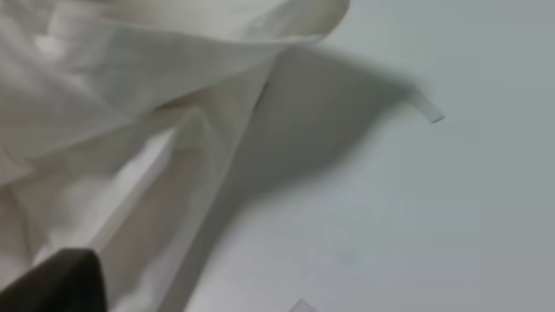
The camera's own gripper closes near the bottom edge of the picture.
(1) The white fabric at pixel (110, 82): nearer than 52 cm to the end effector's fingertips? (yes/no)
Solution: Yes.
